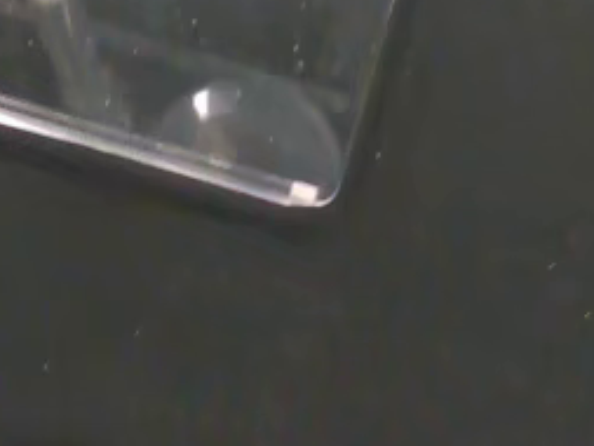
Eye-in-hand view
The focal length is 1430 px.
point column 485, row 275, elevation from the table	0.000 m.
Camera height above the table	0.375 m.
